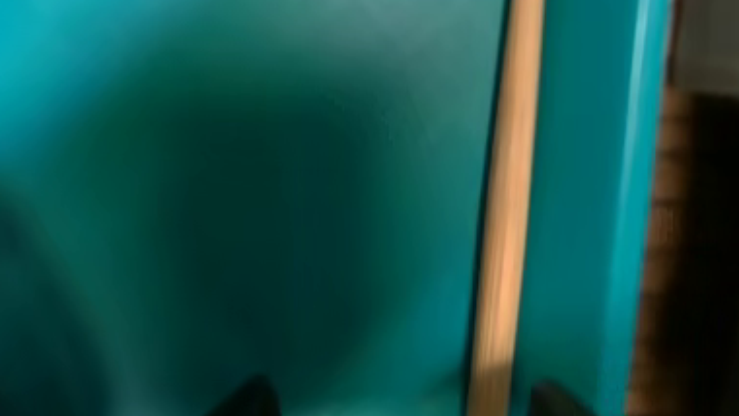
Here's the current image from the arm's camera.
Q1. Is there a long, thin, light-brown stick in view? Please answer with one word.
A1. Yes

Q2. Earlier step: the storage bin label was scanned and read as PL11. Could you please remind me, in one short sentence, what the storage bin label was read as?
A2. The storage bin label was read as PL11.

Q3. What's the camera depth reading for the wooden chopstick at 504,185, in centimetres?
A3. Approximately 9.9 centimeters.

Q4. Find the distance between the wooden chopstick at 504,185 and the surface at 345,34. [centimetres]
A4. Approximately 3.5 centimeters.

Q5. Distance of the surface at 545,224 from the lens, in centimetres?
A5. Approximately 9.9 centimeters.

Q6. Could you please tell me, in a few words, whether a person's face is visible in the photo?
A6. No, no face is visible.

Q7. What's the depth of the surface at 345,34 in this frame, in centimetres?
A7. Approximately 9.8 centimeters.

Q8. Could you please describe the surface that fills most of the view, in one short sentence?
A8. It is a smooth, slightly shiny teal surface with a raised edge on the right.

